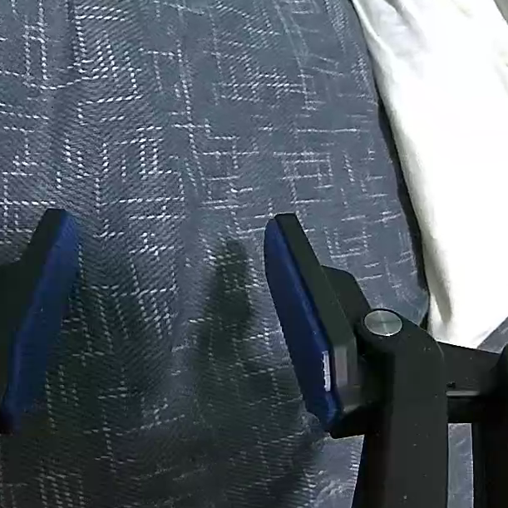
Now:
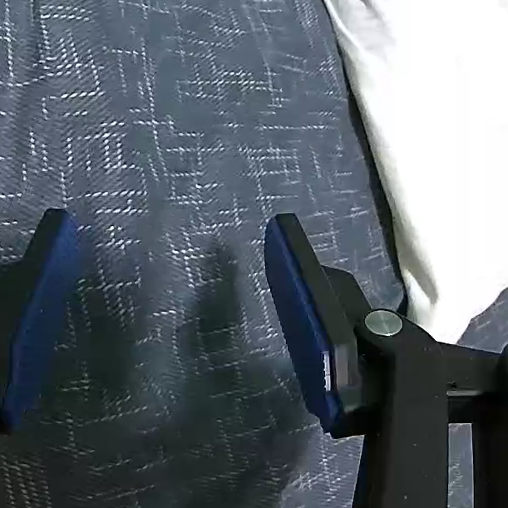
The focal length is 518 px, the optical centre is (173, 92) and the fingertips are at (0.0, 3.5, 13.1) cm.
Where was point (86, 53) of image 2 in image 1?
[123, 55]
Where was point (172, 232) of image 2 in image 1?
[209, 237]
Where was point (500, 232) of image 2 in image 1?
out of view
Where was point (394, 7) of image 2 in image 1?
[423, 13]
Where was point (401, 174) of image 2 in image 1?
[429, 179]
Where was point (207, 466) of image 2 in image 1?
[243, 473]
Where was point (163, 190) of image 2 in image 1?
[200, 195]
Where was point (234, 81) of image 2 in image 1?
[269, 84]
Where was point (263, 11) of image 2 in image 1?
[295, 12]
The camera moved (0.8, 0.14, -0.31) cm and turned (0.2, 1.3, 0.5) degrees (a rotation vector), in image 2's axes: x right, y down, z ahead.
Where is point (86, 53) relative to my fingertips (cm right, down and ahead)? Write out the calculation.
In image 1: (123, 55)
Lens distortion: small
Corrected for the turn = (123, 55) rotated by (-0.2, -1.3, -0.5) degrees = (111, 57)
Shift in x = 111 - 86 = 25 px
Pixels from centre = 111 - 173 = -62 px
Depth = (focal length * move right - pixels from centre * move ahead) / shift = (518 * 0.8 - (-62) * (-0.31)) / 25 = (414.4 - 19.22) / 25 = 395.18 / 25 = 15.8 cm
Right of the camera = (x - centre x) * depth / focal length = (86 - 173) * 15.8 / 518 = -2.7 cm
Down from the camera = (y - centre y) * depth / focal length = (53 - 92) * 15.8 / 518 = -1.2 cm
From the fingertips = (right, down, depth) - fingertips = (-2.7, -1.2, 15.8) - (0.0, 3.5, 13.1) = (-2.7, -4.7, 2.7) cm
Would the fingertips close on that exact spot? no
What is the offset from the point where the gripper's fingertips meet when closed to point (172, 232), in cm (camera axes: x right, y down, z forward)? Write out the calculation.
In image 1: (209, 237)
Lens distortion: small
Corrected for the turn = (209, 237) rotated by (-0.2, -1.3, -0.5) degrees = (199, 238)
Shift in x = 199 - 172 = 27 px
Pixels from centre = 199 - 173 = 26 px
Depth = (focal length * move right - pixels from centre * move ahead) / shift = (518 * 0.8 - 26 * (-0.31)) / 27 = (414.4 - (-8.06)) / 27 = 422.46 / 27 = 15.6 cm
Right of the camera = (x - centre x) * depth / focal length = (172 - 173) * 15.6 / 518 = 0.0 cm
Down from the camera = (y - centre y) * depth / focal length = (232 - 92) * 15.6 / 518 = 4.2 cm
From the fingertips = (right, down, depth) - fingertips = (0.0, 4.2, 15.6) - (0.0, 3.5, 13.1) = (0.0, 0.7, 2.5) cm
Would the fingertips close on that exact spot? no
